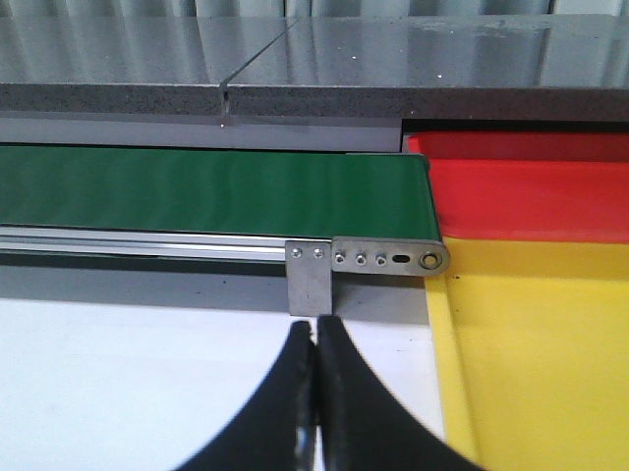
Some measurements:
### I want to know how far the spot at pixel (573, 360) is from the camera.
32.3 cm.

### is the spot at pixel (165, 182) closer than 94 cm to the camera
Yes.

### What depth does the camera see the spot at pixel (330, 282) at?
35.3 cm.

### At what distance from the camera does the spot at pixel (565, 256) appear?
39.3 cm.

### Distance of the spot at pixel (151, 252) from the lens?
35.7 cm.

